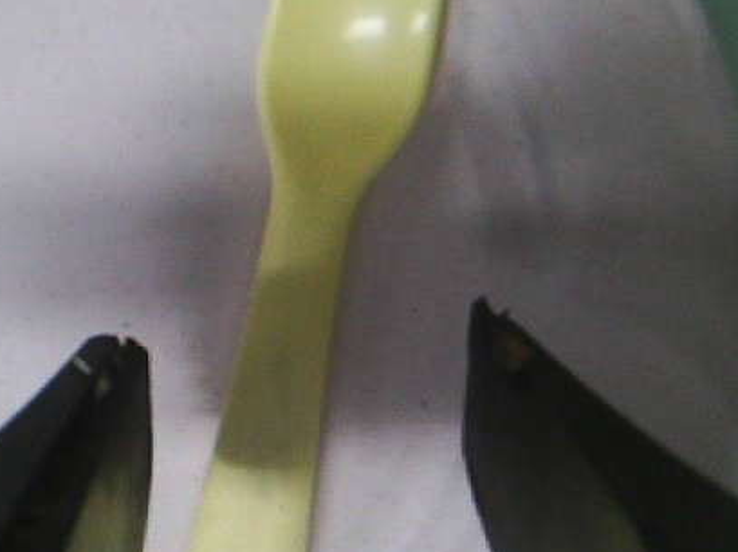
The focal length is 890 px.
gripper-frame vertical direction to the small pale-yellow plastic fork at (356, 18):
up
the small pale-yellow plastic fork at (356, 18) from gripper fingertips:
5.3 cm
